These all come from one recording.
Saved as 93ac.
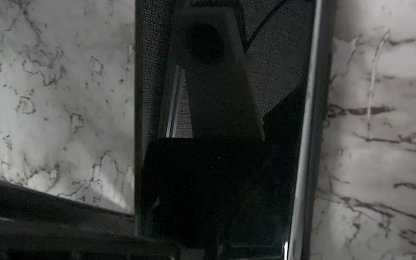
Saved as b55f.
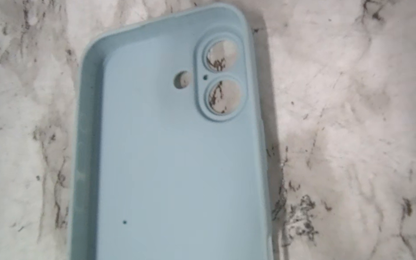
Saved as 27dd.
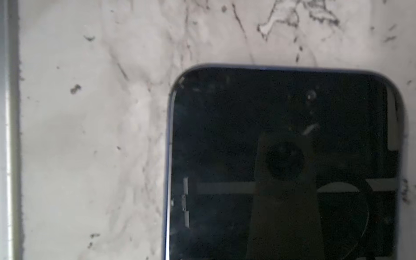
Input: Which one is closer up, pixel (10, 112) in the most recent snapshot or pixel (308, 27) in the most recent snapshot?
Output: Of pixel (10, 112) in the most recent snapshot and pixel (308, 27) in the most recent snapshot, nearest the camera position is pixel (308, 27) in the most recent snapshot.
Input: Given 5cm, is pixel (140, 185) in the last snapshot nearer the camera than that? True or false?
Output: False.
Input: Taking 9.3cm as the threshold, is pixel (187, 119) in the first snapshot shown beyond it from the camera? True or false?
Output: True.
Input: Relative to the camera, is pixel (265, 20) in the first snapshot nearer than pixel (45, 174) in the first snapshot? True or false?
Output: True.
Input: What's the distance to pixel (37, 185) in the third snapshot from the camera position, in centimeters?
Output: The z-distance from the camera to pixel (37, 185) in the third snapshot is 12.2cm.
